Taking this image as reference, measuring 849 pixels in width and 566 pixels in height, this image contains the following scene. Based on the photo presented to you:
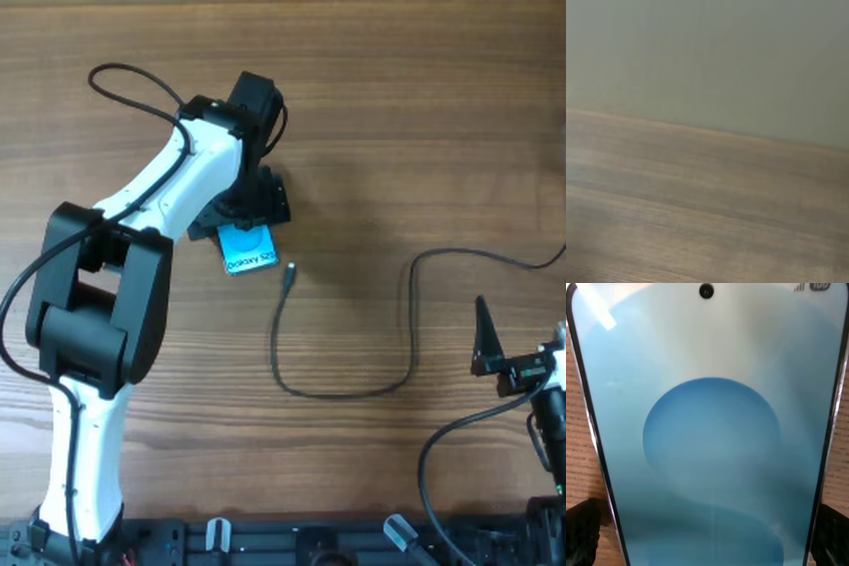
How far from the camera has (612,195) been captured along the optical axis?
0.444 meters

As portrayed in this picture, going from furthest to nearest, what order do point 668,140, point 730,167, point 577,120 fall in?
point 577,120 → point 668,140 → point 730,167

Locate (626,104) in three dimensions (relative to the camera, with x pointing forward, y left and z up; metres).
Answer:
(0.671, 0.144, 0.066)

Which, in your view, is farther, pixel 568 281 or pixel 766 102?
pixel 766 102

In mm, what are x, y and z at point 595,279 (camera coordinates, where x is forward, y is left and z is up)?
(327, 97, -120)

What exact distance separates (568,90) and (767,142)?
1.205 ft

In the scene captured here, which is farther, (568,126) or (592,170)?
(568,126)

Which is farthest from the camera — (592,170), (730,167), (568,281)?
(730,167)

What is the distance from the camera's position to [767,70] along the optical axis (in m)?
0.601

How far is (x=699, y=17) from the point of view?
1.924 feet

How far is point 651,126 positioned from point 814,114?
10.76 inches

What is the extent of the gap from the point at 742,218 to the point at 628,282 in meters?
0.151

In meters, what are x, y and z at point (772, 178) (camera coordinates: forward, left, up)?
(0.517, -0.089, -0.051)

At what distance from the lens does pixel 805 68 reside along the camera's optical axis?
591mm

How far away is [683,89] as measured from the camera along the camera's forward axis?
0.640m

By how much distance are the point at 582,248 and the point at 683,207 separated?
0.122 m

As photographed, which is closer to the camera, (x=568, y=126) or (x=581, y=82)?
(x=568, y=126)

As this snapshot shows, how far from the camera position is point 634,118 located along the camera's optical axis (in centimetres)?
66.4

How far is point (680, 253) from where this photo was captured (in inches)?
14.41

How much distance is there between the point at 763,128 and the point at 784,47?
0.141m

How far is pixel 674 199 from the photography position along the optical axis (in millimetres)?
448

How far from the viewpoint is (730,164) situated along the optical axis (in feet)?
1.776

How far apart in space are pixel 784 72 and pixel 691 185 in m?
0.250
